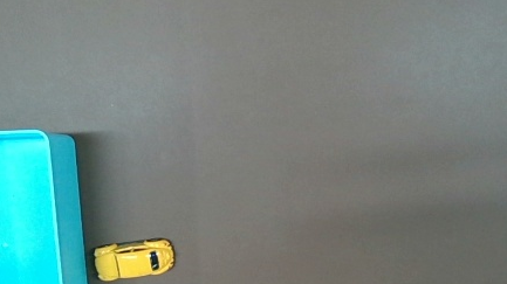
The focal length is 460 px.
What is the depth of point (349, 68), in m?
0.586
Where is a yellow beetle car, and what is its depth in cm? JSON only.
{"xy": [134, 258], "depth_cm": 60.0}
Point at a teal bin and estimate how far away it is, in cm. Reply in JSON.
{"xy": [76, 242], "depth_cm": 59.3}
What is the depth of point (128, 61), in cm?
58.7
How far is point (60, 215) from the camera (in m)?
0.541
